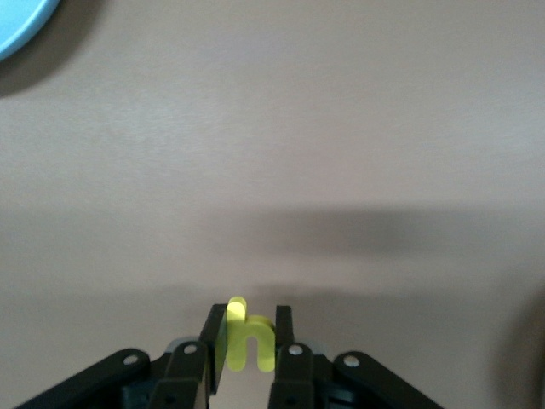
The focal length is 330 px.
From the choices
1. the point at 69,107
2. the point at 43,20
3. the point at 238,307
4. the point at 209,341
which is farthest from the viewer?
the point at 69,107

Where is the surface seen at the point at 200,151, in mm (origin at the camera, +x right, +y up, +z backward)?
(-47, 34, -208)

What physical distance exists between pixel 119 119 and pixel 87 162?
0.114 feet

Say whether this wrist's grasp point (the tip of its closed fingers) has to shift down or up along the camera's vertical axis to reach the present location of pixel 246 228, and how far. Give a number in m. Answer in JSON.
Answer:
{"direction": "up", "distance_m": 0.045}

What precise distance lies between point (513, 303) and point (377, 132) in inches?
5.57

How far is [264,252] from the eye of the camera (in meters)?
0.212

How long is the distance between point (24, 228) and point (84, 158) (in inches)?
2.46

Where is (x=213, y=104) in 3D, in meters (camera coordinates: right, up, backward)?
(-0.038, 0.063, -0.206)

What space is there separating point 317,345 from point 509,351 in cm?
12.9

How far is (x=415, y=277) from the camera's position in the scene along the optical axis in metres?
0.211

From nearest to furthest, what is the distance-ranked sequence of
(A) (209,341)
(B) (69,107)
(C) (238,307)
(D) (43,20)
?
(A) (209,341) → (C) (238,307) → (D) (43,20) → (B) (69,107)

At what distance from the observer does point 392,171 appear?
0.206m

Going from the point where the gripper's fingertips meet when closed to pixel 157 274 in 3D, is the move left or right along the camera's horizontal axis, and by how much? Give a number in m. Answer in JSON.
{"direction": "left", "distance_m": 0.066}

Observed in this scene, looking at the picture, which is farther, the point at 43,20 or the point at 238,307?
the point at 43,20

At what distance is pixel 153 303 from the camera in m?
0.217

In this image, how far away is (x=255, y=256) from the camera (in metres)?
0.213

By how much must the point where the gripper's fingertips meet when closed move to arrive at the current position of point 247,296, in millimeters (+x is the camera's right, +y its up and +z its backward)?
(-7, 0, -51)

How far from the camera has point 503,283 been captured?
21.0cm

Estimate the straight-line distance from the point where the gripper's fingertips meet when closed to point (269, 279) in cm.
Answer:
5.2

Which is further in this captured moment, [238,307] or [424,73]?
[424,73]

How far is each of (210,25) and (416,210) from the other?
173mm

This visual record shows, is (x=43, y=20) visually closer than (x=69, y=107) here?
Yes

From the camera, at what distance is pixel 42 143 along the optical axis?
211mm

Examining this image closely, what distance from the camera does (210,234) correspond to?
8.36 inches

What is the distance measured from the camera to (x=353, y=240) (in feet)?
0.690

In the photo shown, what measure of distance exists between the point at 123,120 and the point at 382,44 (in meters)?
0.169

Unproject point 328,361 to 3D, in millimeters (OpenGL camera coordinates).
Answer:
(19, -56, -119)
